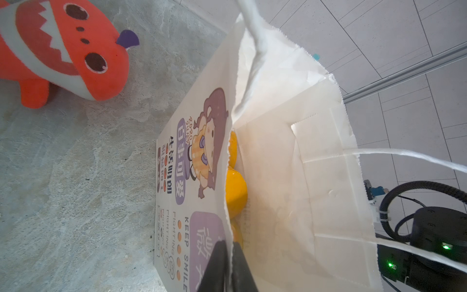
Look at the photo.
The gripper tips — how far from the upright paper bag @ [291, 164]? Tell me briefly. About 16 cm straight-line.
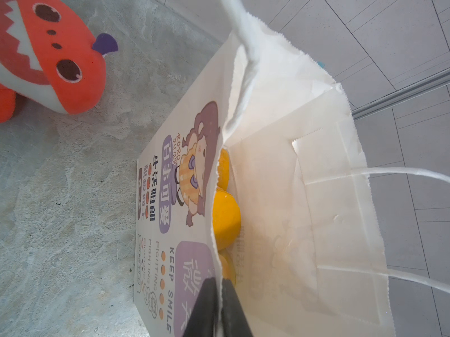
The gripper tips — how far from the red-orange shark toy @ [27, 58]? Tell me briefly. About 27 cm straight-line.
